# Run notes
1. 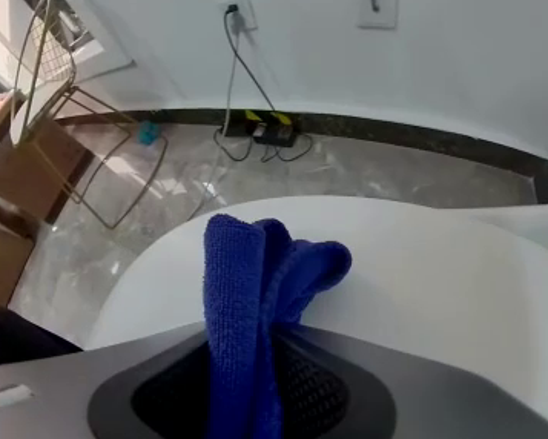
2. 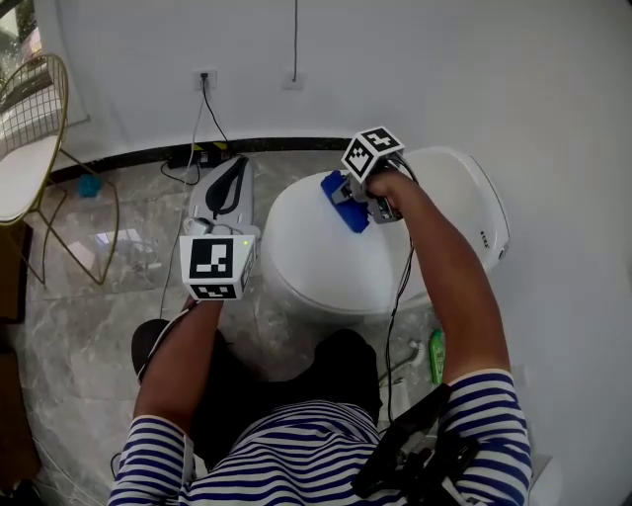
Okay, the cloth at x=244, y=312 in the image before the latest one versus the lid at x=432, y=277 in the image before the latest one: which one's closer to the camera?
The cloth is closest.
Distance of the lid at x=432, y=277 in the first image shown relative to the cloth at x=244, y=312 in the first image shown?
Around 136 mm.
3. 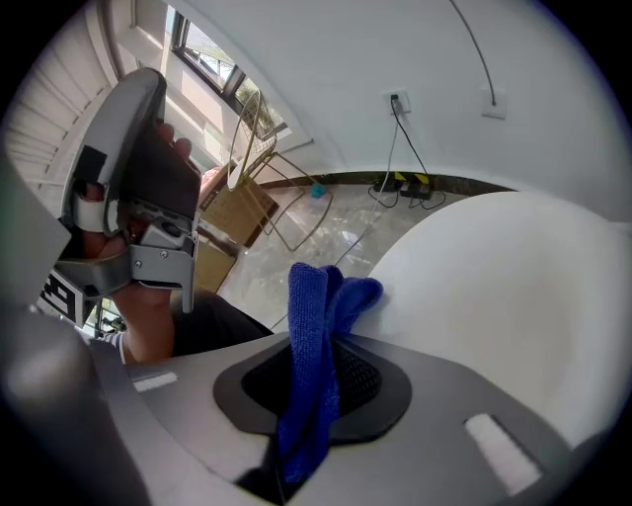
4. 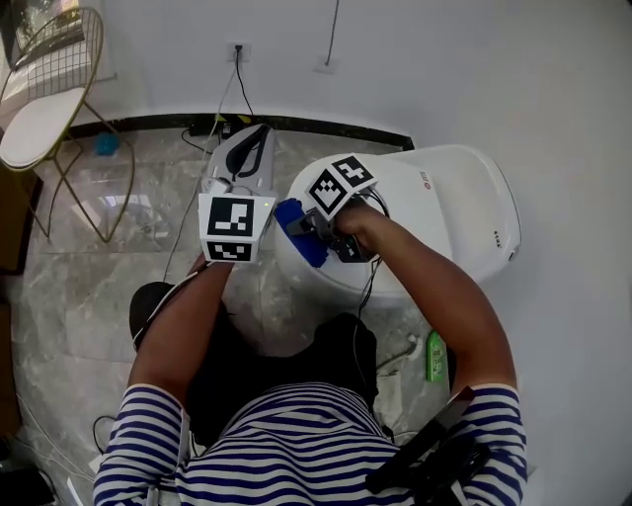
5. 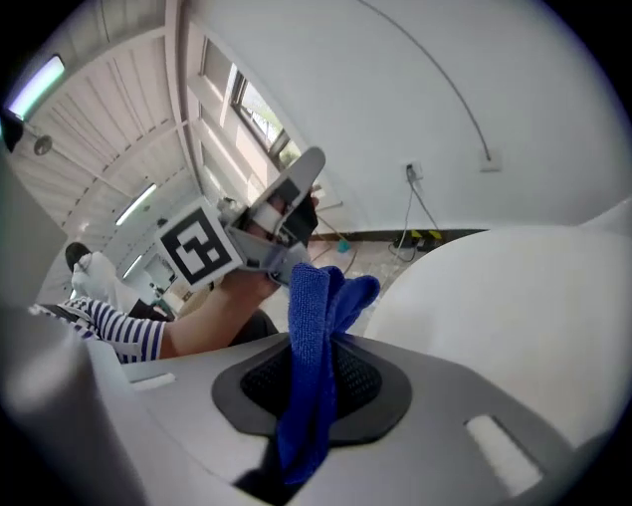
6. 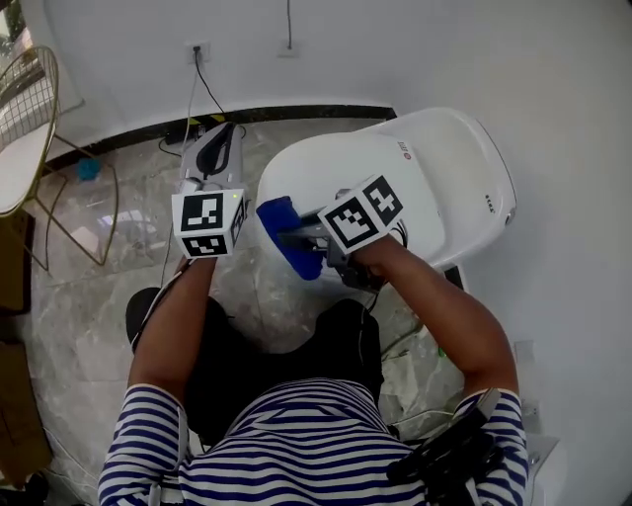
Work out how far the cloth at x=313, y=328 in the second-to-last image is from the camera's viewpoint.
Estimated at 78 mm.
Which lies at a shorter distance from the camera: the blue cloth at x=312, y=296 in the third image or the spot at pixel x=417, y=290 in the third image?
Closer: the blue cloth at x=312, y=296 in the third image
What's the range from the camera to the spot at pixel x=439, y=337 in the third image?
About 82 mm.
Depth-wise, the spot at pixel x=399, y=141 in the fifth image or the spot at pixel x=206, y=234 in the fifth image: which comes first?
The spot at pixel x=206, y=234 in the fifth image is closest.
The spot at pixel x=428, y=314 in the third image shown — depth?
Depth: 93 mm.
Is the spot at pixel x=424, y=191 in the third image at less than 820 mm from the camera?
Yes.
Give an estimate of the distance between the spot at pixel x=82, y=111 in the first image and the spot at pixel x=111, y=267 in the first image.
Roughly 1193 mm in a straight line.
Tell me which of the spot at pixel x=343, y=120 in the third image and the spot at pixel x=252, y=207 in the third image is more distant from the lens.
The spot at pixel x=252, y=207 in the third image is further.
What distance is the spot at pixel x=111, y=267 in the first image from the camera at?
Its depth is about 738 mm.
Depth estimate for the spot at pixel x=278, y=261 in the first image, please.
It's about 110 mm away.
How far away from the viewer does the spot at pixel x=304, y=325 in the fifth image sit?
Roughly 78 mm.
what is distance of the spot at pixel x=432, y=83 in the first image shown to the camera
Maybe 479 mm.
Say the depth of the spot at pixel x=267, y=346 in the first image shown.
It's about 92 mm away.
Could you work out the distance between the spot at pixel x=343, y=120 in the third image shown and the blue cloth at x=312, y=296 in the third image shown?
Best guess: 828 mm.
